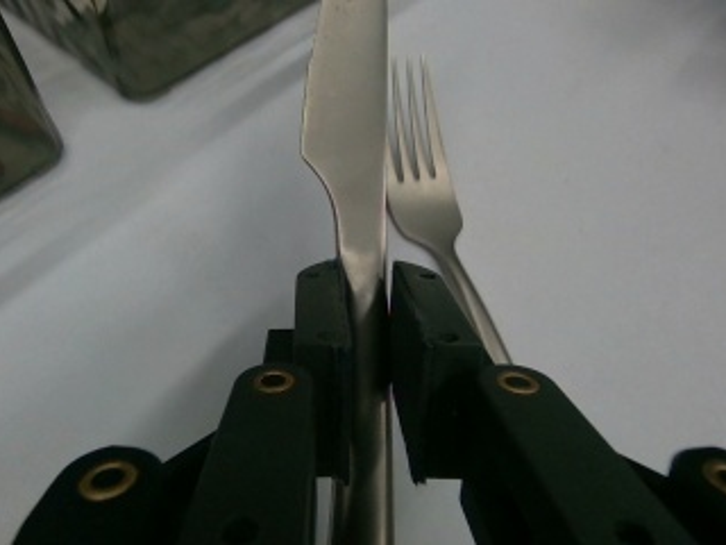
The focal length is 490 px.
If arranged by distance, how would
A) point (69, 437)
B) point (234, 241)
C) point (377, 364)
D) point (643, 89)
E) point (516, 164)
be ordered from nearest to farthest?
point (377, 364)
point (69, 437)
point (234, 241)
point (516, 164)
point (643, 89)

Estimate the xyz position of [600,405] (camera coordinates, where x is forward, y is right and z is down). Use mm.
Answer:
(140, 65, 36)

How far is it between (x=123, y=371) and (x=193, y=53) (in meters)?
0.119

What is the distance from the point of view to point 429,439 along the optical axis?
0.242ft

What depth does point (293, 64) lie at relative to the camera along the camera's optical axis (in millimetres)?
194

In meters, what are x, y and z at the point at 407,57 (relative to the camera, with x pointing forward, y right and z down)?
(0.206, 0.018, -0.089)

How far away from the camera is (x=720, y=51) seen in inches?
9.31

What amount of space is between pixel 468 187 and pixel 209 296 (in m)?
0.095

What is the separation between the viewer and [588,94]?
0.686ft

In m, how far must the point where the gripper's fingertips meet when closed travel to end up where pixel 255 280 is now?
0.044

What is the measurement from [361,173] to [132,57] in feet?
0.363

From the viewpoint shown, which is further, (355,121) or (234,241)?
(234,241)

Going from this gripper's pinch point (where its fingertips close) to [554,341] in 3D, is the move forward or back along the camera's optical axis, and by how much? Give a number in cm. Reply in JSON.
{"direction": "forward", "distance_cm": 3.4}

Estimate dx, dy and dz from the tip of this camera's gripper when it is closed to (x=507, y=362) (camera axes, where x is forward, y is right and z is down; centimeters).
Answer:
(2.7, 4.0, 1.7)

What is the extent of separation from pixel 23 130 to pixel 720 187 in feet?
0.780

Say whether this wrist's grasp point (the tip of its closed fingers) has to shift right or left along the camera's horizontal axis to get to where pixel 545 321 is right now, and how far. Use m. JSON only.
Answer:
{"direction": "right", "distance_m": 0.054}

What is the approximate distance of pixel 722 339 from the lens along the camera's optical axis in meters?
0.157

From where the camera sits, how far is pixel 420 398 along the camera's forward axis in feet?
0.242

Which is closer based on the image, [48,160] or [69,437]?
[69,437]

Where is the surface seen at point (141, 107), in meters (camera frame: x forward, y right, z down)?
(0.172, -0.080, -0.060)

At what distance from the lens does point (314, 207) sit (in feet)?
0.526

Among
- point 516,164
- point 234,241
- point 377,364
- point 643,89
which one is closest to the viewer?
point 377,364

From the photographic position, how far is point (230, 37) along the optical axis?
0.186 metres

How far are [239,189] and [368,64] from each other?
72 millimetres

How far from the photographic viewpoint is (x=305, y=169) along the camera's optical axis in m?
0.168

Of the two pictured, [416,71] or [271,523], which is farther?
[416,71]
